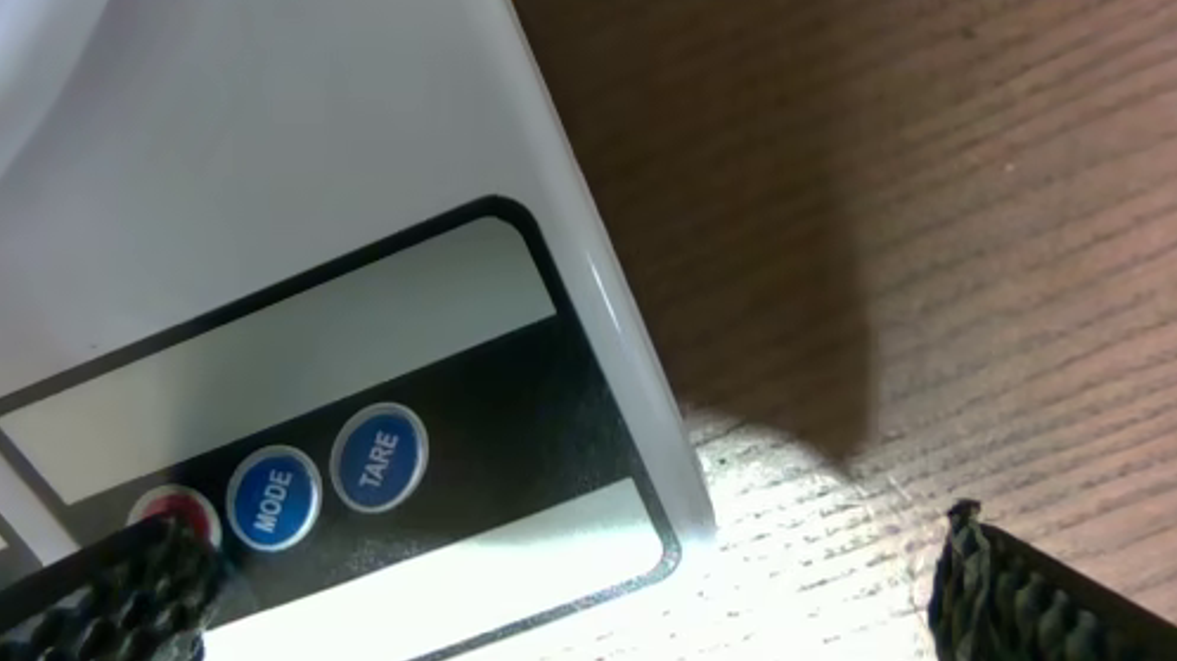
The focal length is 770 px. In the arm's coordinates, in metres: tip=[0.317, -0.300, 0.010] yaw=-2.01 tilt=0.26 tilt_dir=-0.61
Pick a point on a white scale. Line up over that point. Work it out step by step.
White scale: at (280, 252)
Going straight down, the gripper lands at: (571, 559)
Offset right in the picture ≈ -0.032 m
Offset up in the picture ≈ 0.039 m
Picture right, in the arm's axes = (cos(yaw), sin(yaw)) = (cos(-2.01), sin(-2.01)) = (-0.425, -0.905)
Picture up, in the arm's axes = (-sin(yaw), cos(yaw)) = (0.905, -0.425)
Move = offset right · picture right + offset up · picture up = -0.032 · (-0.425, -0.905) + 0.039 · (0.905, -0.425) = (0.049, 0.012) m
New position = tip + move = (0.317, -0.300) + (0.049, 0.012) = (0.366, -0.288) m
Distance to move = √(0.049² + 0.012²) = 0.050 m
Lined up before moving (within 0.02 m)? 0.050 ≥ 0.02, so no
